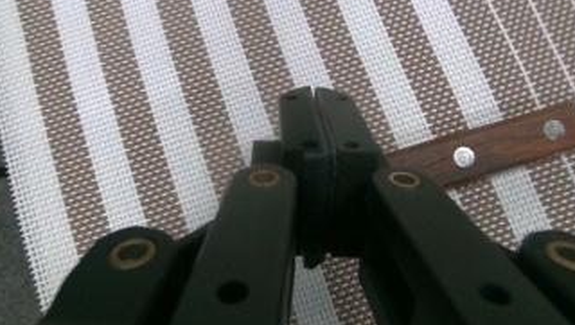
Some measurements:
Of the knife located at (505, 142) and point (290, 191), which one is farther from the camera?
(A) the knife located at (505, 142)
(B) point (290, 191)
(A)
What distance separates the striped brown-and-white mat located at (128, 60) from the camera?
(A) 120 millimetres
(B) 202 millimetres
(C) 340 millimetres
(A)
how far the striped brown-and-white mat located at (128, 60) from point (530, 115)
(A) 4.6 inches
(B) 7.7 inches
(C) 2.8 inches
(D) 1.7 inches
(A)
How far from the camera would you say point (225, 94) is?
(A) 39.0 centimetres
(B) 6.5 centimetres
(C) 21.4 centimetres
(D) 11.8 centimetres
(D)
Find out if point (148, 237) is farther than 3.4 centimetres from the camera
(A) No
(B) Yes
(B)
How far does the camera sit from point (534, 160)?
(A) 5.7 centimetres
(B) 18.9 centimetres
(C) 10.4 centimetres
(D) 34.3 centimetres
(C)
